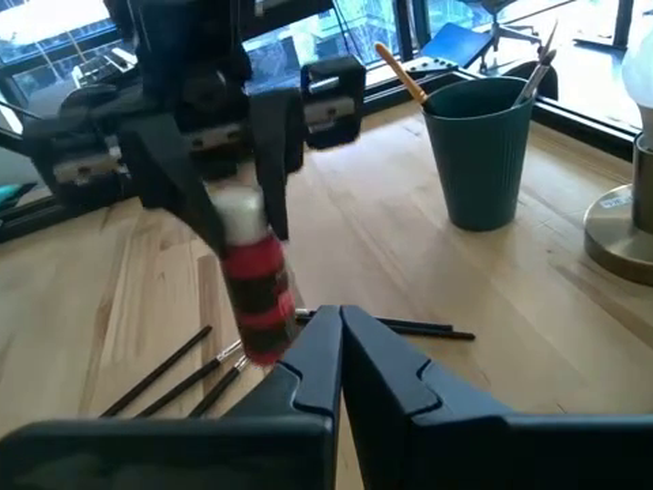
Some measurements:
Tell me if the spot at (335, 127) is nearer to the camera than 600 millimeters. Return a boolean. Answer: True
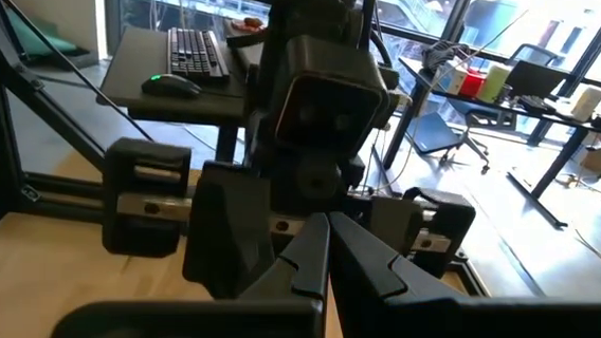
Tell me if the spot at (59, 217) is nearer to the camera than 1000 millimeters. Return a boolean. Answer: True
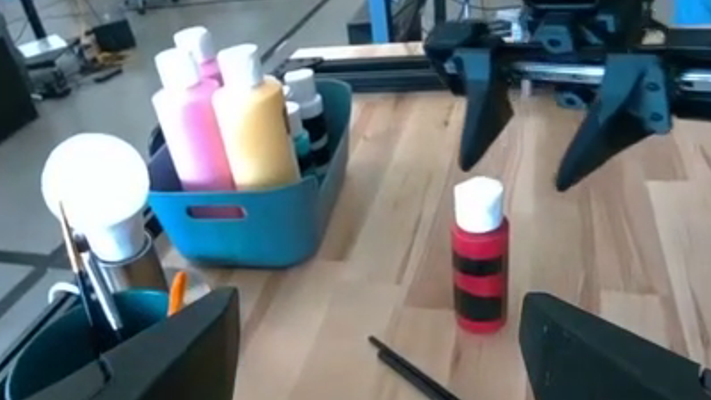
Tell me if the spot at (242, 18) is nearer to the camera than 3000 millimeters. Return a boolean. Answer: False
